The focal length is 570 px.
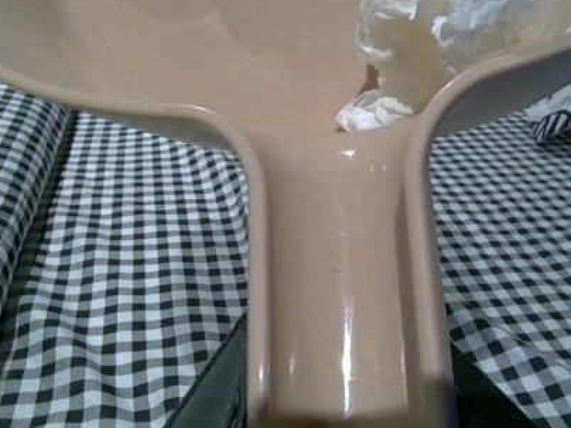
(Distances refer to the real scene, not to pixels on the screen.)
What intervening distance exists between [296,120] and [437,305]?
3.75 inches

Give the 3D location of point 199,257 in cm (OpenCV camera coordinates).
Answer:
(-7.8, 4.0, 51.4)

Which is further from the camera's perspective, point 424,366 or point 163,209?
point 163,209

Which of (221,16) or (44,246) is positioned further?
(44,246)

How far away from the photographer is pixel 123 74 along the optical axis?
0.180 metres

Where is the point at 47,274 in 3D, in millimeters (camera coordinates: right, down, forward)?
(-201, 51, 475)

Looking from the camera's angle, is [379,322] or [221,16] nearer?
[379,322]

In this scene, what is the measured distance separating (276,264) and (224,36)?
0.382 feet

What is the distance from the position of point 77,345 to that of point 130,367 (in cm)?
4.3

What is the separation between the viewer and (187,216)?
57.7cm

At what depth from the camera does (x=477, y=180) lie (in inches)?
27.66

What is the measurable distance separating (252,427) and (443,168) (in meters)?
0.687

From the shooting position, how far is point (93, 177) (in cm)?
64.1

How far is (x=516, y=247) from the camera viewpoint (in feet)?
1.846

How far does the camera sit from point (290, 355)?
0.082m

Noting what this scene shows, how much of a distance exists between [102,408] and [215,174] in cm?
35.3

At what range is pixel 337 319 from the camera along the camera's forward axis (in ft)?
0.283

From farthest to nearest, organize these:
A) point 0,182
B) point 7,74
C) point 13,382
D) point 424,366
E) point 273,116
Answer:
point 0,182 > point 13,382 > point 273,116 > point 7,74 > point 424,366

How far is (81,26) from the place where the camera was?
18.8 cm

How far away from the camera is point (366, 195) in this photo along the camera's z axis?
0.096m

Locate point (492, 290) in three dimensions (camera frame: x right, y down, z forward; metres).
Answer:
(0.184, 0.068, 0.500)

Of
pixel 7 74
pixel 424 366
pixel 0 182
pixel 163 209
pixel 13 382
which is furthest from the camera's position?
pixel 163 209

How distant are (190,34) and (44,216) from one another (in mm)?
427
